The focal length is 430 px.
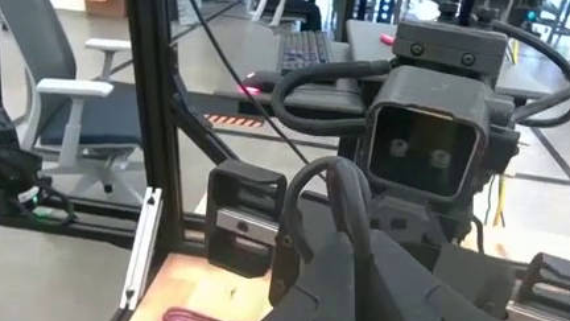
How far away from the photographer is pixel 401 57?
237 mm

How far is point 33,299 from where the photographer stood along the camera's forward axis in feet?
5.21

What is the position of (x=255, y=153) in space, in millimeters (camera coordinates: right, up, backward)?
(-182, 39, -2731)

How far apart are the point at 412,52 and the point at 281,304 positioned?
0.20 meters

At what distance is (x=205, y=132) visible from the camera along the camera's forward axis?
0.53 metres

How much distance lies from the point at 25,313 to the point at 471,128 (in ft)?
5.80

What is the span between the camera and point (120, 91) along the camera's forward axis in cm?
208.0

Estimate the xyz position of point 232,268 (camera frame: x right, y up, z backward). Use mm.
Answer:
(-26, -55, -217)

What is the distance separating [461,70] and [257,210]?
0.13m

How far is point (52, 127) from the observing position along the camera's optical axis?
1.78m

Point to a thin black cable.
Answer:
(242, 86)

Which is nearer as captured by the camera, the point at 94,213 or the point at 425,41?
the point at 425,41

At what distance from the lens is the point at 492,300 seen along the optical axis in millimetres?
151

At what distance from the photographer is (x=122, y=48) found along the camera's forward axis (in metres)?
2.11

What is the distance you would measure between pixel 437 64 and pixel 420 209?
0.09 metres

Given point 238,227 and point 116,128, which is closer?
point 238,227

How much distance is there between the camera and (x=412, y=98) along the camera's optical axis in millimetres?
176

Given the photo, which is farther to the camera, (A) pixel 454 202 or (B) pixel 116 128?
(B) pixel 116 128
